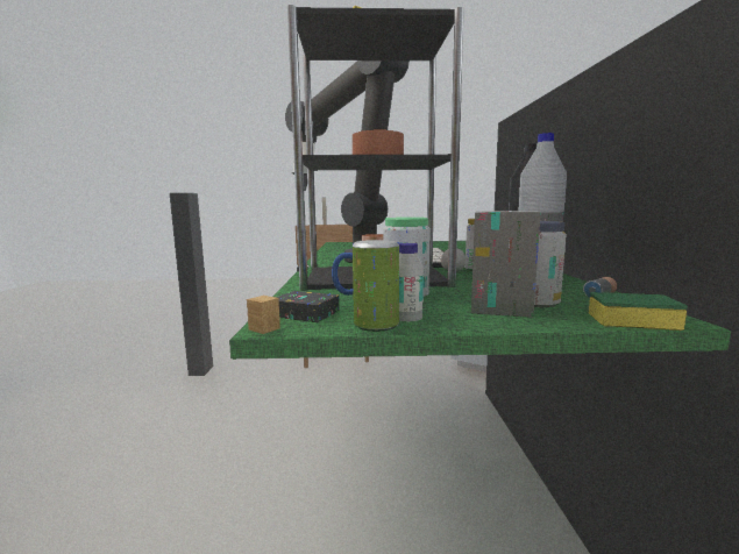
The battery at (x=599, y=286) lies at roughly 69cm from the camera.
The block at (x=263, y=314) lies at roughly 53cm from the camera.
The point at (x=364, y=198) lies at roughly 113cm from the camera.
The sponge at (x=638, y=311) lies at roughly 53cm from the camera.
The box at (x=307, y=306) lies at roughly 58cm from the camera.
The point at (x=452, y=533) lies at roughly 116cm from the camera.
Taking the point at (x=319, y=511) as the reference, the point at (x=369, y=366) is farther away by 113cm.
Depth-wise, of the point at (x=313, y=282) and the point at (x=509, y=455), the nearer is the point at (x=313, y=282).
